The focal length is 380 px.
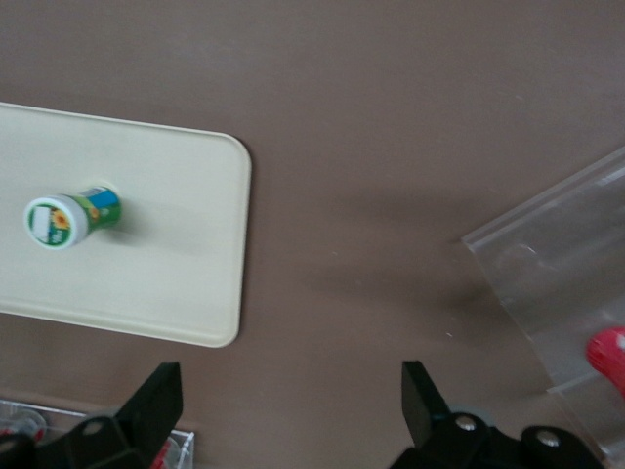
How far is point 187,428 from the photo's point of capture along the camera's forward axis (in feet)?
1.759

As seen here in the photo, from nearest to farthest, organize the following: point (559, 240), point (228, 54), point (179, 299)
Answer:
point (228, 54)
point (559, 240)
point (179, 299)

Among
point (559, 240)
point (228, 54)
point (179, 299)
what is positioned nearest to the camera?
point (228, 54)

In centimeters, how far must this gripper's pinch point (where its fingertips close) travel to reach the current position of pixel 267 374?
37.3

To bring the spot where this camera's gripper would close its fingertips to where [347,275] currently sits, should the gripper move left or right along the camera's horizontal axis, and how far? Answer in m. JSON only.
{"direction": "right", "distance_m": 0.045}

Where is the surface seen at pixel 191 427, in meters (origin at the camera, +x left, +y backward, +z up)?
(0.179, -0.535, -0.276)

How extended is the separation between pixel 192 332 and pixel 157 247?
0.120m

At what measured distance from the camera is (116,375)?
519 mm

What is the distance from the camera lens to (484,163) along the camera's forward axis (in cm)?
39.9

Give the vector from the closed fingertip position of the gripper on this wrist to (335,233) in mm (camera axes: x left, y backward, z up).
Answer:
(-31, -279, 56)

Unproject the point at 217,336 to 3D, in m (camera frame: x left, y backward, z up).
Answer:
(0.128, -0.483, -0.131)

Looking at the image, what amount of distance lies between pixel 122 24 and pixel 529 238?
49.3 centimetres

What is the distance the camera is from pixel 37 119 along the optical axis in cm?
42.2

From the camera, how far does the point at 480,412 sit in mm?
488

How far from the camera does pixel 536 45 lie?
0.363 meters

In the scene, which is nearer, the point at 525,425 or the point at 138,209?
the point at 138,209

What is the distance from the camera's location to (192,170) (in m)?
0.424

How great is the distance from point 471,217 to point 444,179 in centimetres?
5.3

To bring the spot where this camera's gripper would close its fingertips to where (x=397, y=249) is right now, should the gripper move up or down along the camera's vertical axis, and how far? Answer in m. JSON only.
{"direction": "up", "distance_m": 0.037}

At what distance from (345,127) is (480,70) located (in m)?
0.145

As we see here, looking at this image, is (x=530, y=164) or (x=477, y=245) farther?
(x=477, y=245)

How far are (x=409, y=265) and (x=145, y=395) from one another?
0.362m

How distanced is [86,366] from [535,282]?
1.949ft

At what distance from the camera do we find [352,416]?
508 millimetres

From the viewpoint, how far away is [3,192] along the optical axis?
451mm

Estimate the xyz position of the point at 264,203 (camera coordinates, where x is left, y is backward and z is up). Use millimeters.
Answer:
(60, -431, 36)

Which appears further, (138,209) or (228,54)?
(138,209)
